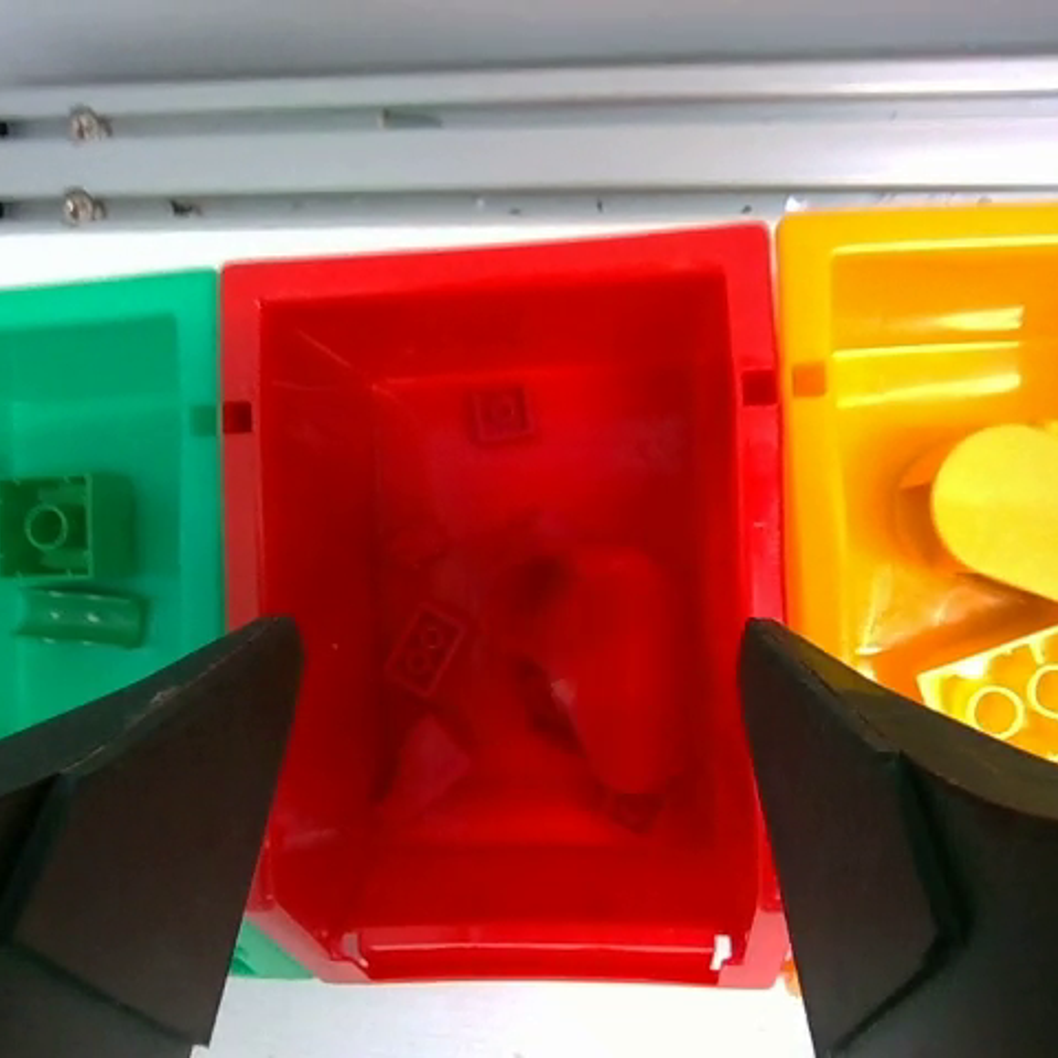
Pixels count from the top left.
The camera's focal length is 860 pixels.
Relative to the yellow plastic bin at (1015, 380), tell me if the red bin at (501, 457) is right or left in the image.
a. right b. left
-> b
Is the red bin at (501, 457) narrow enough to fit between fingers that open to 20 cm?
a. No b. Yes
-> b
